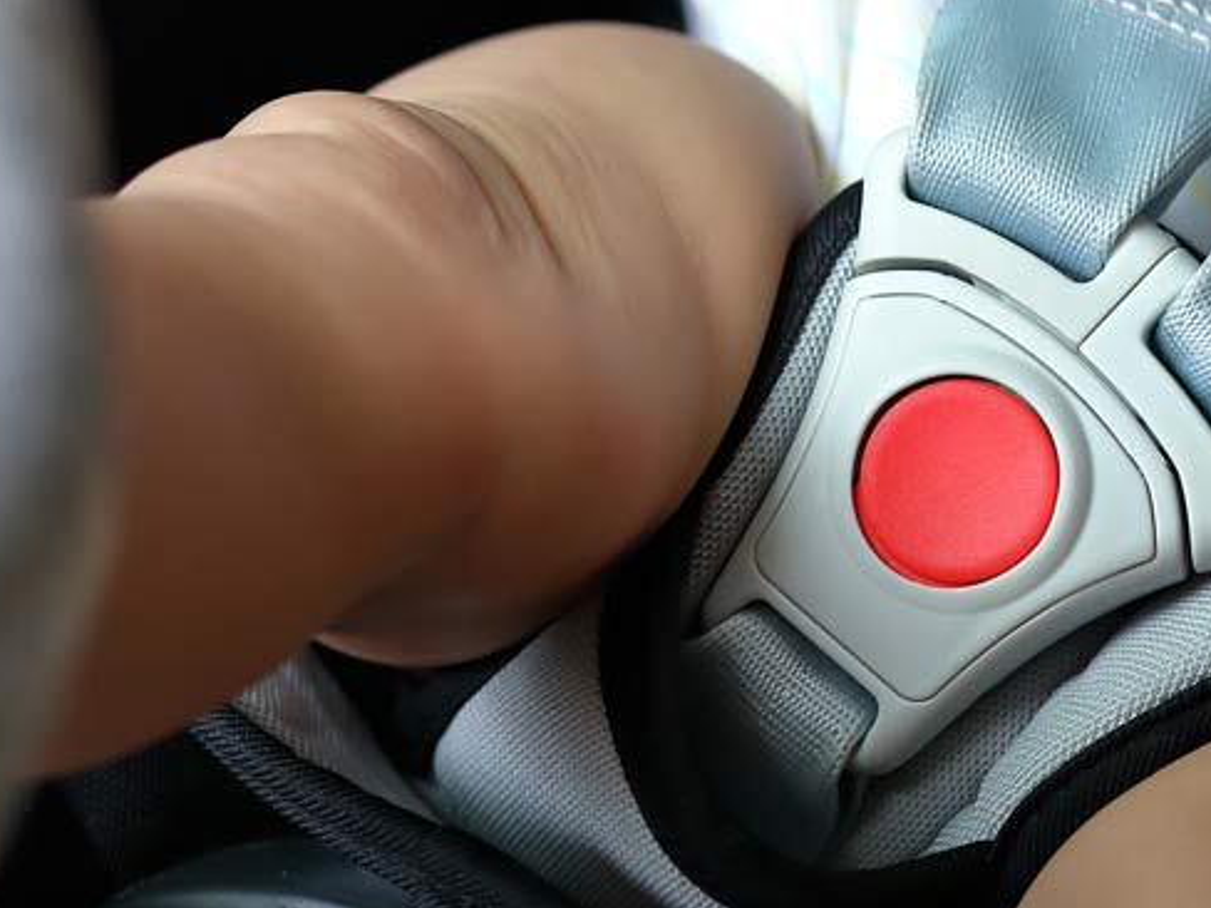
Give me the width of the gray buckle housing, please. (Unit: m) 0.076 m.
Give the depth of the gray buckle housing relative to the camera. (Unit: m) 0.541 m.
